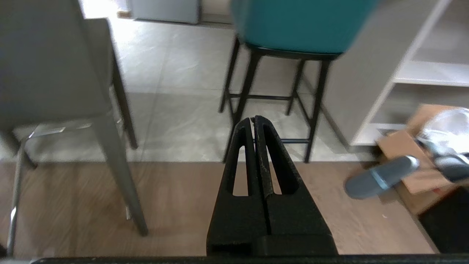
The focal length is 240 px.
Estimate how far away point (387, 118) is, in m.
1.281
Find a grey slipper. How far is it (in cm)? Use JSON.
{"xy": [381, 176], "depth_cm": 96.4}
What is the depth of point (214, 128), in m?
1.233
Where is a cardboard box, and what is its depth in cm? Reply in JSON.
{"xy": [424, 179], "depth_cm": 89.1}
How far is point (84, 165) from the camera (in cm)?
97.2
